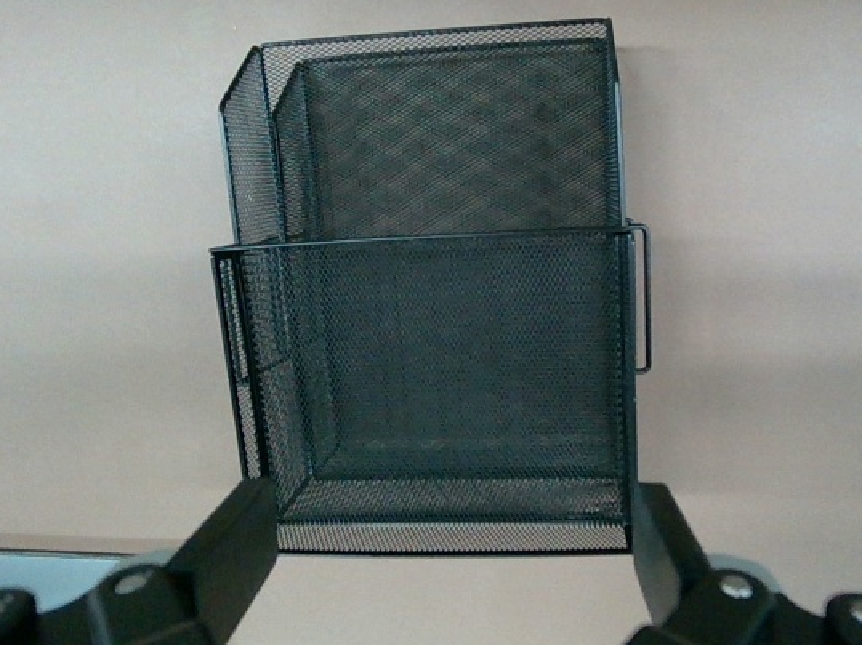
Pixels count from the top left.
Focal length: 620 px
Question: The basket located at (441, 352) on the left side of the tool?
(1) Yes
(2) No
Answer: 1

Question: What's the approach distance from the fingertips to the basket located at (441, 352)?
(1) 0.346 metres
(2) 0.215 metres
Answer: 1

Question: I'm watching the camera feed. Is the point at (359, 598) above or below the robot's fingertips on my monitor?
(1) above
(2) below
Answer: 2

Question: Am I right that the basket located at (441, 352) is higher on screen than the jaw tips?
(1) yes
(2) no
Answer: 1

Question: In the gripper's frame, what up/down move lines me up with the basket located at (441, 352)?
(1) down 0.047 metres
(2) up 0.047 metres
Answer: 1

